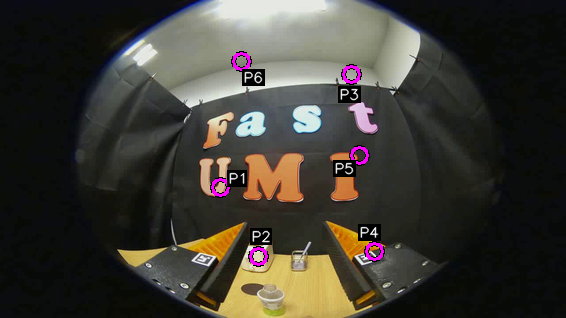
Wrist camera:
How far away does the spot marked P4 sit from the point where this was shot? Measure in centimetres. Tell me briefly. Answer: Looks like 6.8 cm.
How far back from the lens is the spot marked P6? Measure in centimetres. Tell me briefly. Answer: 170.6 cm, roughly.
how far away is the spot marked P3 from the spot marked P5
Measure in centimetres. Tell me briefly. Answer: I'd say 161.1 cm.
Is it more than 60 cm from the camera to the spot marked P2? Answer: no
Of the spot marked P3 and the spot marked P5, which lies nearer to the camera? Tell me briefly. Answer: Going with the spot marked P5.
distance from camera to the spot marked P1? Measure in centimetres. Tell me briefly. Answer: The depth is 83.8 cm.
